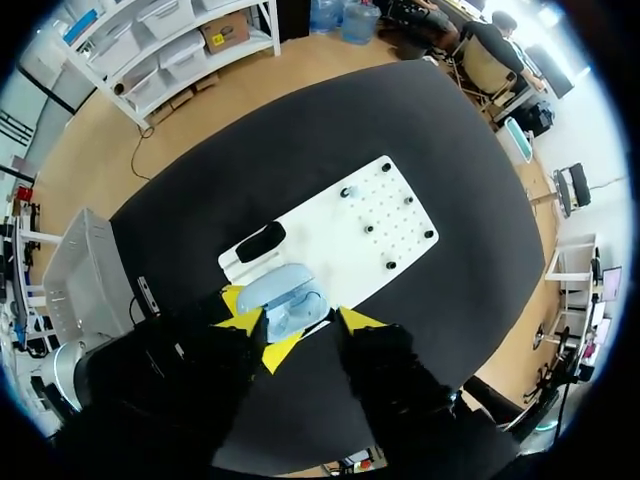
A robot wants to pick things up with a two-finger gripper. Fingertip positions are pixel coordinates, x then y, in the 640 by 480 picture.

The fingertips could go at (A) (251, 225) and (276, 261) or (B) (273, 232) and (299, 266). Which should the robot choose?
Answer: A

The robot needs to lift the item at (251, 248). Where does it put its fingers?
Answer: [[252, 228], [273, 260]]

